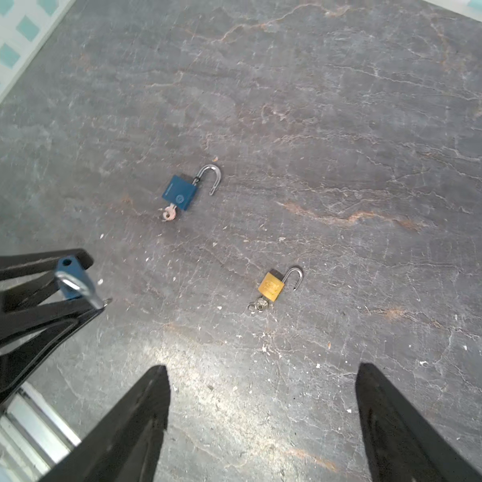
Prompt: if the hand moves 200 mm straight ahead, does it still fall short of the square lock @ [179, 191]
A) Yes
B) No
Response: A

Prompt: Sideways move to line up with the square lock @ [179, 191], please.
A) right: 108 mm
B) left: 108 mm
Response: B

